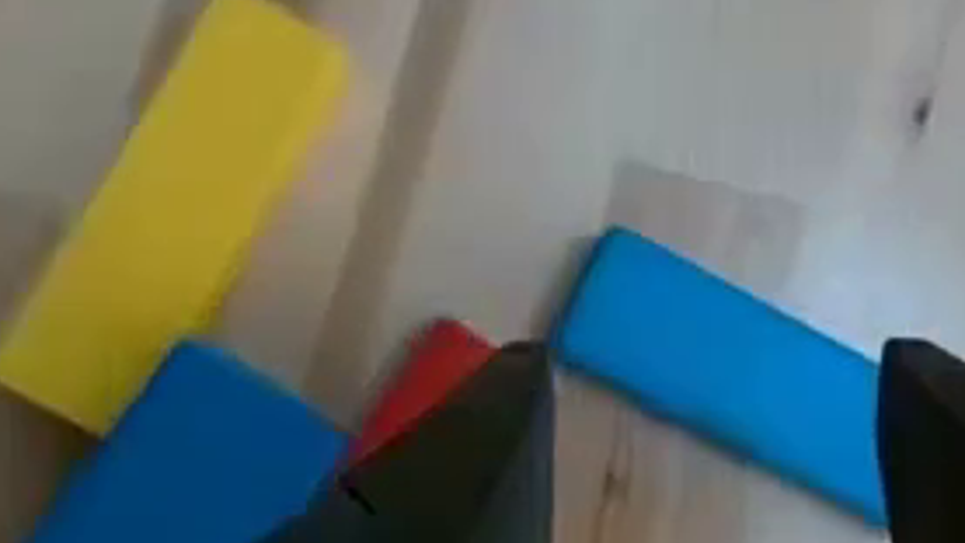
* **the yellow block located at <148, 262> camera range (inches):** 7.2
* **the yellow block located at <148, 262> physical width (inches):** 1.0
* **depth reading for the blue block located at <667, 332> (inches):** 7.6
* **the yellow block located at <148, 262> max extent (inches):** 2.9
